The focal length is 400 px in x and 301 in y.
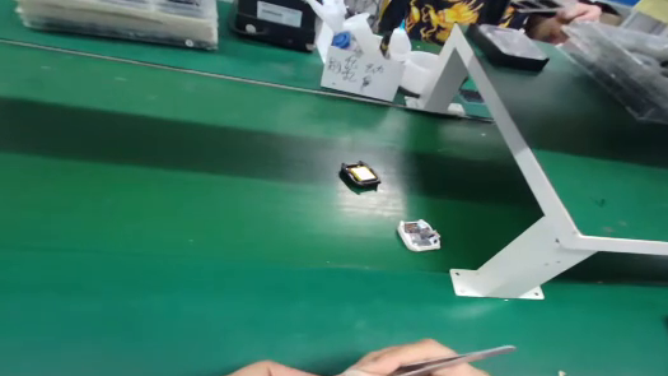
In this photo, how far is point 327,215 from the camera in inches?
17.43

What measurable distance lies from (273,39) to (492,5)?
1.120 feet

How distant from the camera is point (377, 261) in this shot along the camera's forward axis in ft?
1.261

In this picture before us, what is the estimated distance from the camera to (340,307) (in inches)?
13.21

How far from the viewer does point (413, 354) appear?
21.5cm

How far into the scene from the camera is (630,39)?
53.4 cm

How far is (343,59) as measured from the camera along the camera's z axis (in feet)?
2.029

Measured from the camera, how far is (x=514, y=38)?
0.532 m

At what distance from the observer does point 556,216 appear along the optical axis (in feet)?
0.945

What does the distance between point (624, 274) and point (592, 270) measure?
0.149ft

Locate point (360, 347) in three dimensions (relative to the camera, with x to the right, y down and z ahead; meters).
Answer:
(0.021, 0.174, 0.307)

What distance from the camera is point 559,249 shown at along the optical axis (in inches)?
11.04

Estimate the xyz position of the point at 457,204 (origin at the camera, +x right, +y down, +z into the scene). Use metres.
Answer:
(0.153, 0.027, 0.488)

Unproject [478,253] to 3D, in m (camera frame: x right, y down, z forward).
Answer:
(0.159, 0.094, 0.419)
